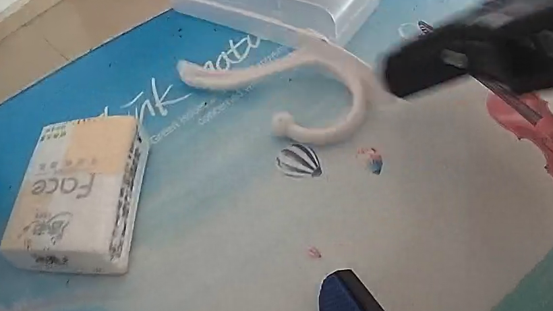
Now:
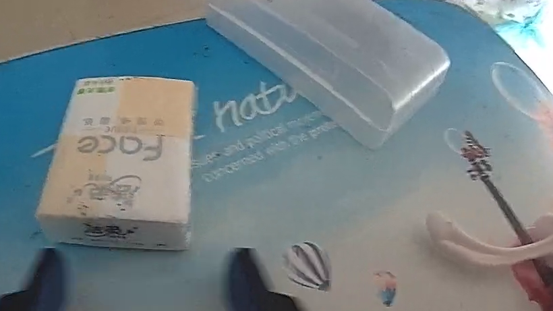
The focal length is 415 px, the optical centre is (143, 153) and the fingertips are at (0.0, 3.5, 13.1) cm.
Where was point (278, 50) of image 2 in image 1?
[233, 10]
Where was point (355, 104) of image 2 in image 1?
[305, 29]
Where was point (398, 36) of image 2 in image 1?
out of view
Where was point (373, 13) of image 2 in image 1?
out of view
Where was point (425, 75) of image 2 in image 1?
out of view
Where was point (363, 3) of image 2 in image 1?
out of view
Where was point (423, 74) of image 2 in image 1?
out of view
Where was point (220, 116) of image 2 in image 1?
[201, 74]
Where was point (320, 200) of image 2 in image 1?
[298, 111]
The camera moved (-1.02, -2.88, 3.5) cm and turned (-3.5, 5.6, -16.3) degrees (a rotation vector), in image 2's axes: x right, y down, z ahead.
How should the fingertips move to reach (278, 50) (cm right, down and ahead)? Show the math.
Match in image 1: (233, 10)
Lens distortion: small
With the camera's turn undone = (233, 10) rotated by (3.5, -5.6, 16.3) degrees = (233, 10)
Disparity in x = 233 - 278 = -45 px
Pixels from centre = 233 - 143 = 90 px
Depth = (focal length × move right - pixels from centre × move ahead) / disparity = (415 × (-1.02) - 90 × 3.5) / (-45) = (-423.3 - 315) / (-45) = -738.3 / (-45) = 16.4 cm
Right of the camera ≈ 5.6 cm
Down from the camera ≈ -4.3 cm
From the fingertips = (right, down, depth) - fingertips = (5.6, -4.3, 16.4) - (0.0, 3.5, 13.1) = (5.6, -7.8, 3.3) cm
Between the fingers? no
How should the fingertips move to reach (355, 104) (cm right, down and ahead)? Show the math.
Match in image 1: (305, 29)
Lens distortion: noticeable, but triangulation still works here
With the camera's turn undone = (305, 29) rotated by (3.5, -5.6, 16.3) degrees = (293, 51)
Disparity in x = 293 - 355 = -62 px
Pixels from centre = 293 - 143 = 150 px
Depth = (focal length × move right - pixels from centre × move ahead) / disparity = (415 × (-1.02) - 150 × 3.5) / (-62) = (-423.3 - 525) / (-62) = -948.3 / (-62) = 15.3 cm
Right of the camera ≈ 8.6 cm
Down from the camera ≈ -2.0 cm
From the fingertips = (right, down, depth) - fingertips = (8.6, -2.0, 15.3) - (0.0, 3.5, 13.1) = (8.6, -5.5, 2.2) cm
Between the fingers? no
